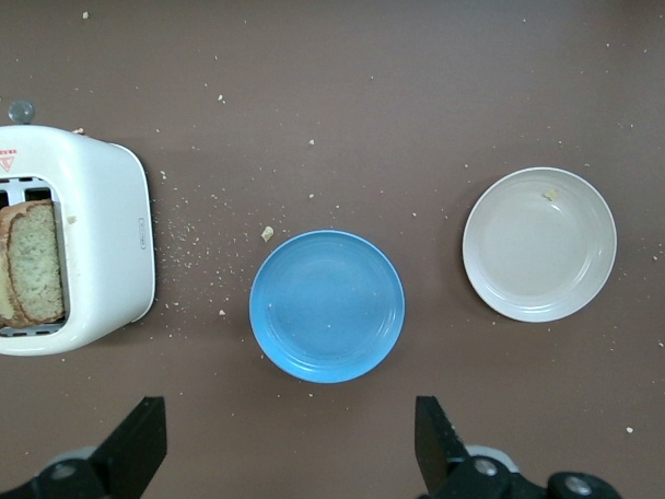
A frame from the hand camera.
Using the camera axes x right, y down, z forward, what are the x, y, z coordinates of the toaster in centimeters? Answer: (-22.2, -6.4, 41.7)
